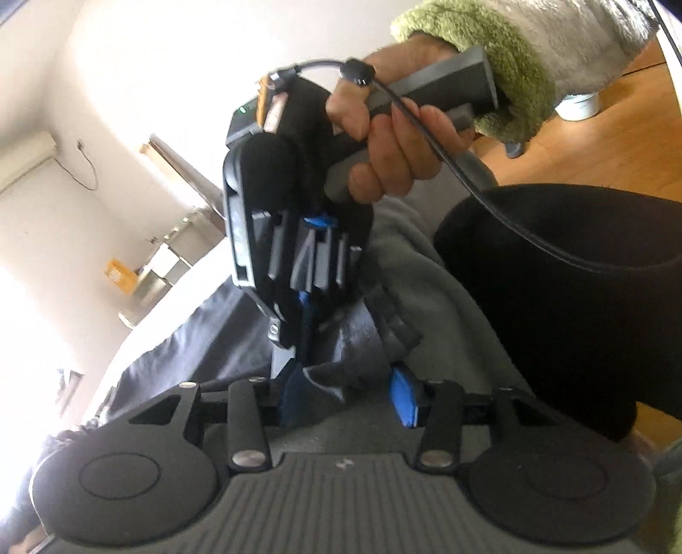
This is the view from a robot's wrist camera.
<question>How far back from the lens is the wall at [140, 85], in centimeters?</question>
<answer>The camera is 144.4 centimetres from the wall at [140, 85].</answer>
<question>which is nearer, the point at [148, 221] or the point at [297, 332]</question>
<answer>The point at [297, 332] sits closer.</answer>
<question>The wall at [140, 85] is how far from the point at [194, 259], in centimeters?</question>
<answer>Best guess: 129.5 centimetres.</answer>
